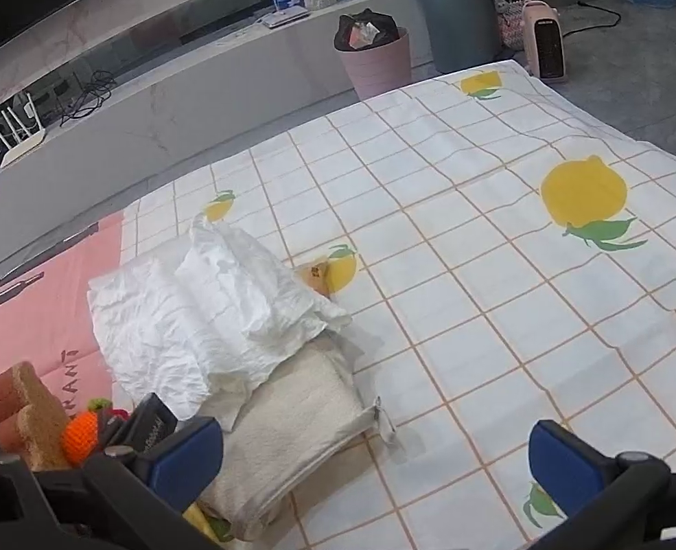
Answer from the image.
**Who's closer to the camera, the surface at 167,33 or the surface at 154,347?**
The surface at 154,347

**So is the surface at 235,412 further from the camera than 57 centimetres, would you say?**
No

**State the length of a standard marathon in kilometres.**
A standard marathon is about 42.2 kilometres long.

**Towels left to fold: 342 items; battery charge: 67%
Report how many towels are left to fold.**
There are 342 towels left to fold.

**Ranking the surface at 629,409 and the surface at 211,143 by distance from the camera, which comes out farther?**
The surface at 211,143

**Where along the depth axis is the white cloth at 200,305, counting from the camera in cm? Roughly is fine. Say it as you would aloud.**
Twenty-nine centimetres

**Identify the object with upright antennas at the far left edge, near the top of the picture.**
It is a white Wi-Fi router.

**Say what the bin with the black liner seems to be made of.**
Plastic

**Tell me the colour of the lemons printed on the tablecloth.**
Yellow

